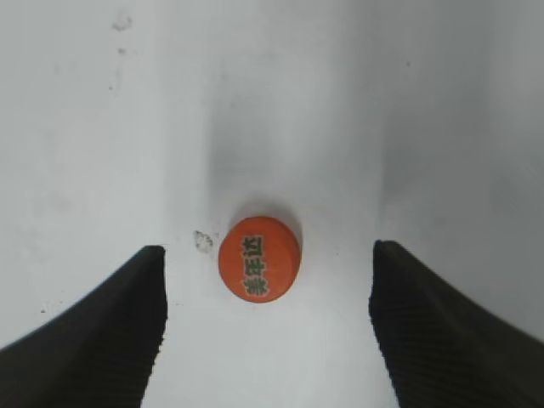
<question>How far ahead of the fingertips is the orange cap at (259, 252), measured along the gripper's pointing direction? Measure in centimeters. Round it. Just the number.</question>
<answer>2</answer>
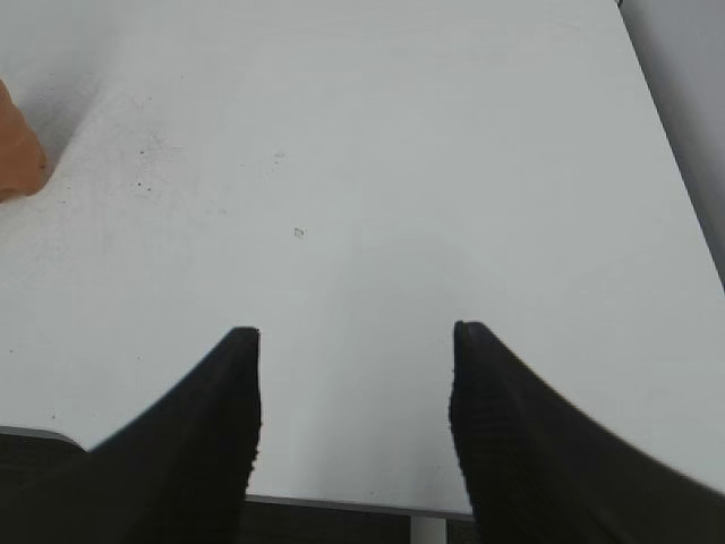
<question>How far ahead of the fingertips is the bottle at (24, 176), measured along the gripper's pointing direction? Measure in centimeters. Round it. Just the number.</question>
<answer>31</answer>
